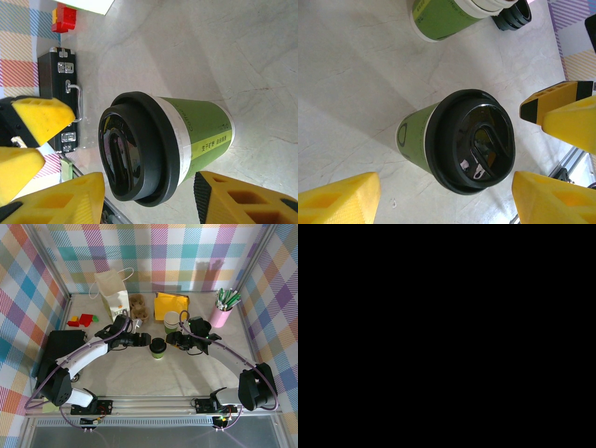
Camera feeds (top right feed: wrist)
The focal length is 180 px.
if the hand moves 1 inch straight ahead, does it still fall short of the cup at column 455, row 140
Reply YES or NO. YES
